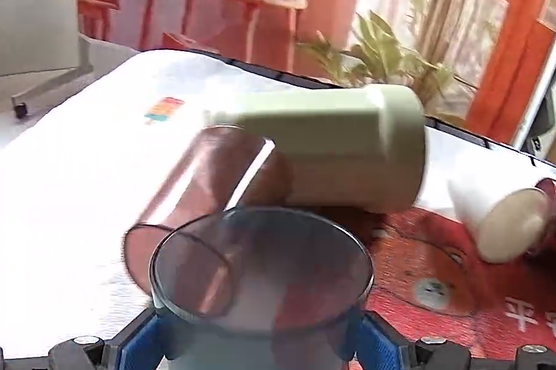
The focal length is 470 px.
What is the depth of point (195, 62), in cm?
48.3
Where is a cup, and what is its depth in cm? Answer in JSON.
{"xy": [291, 344], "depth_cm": 11.1}
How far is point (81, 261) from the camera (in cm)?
26.4
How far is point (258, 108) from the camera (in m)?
0.282
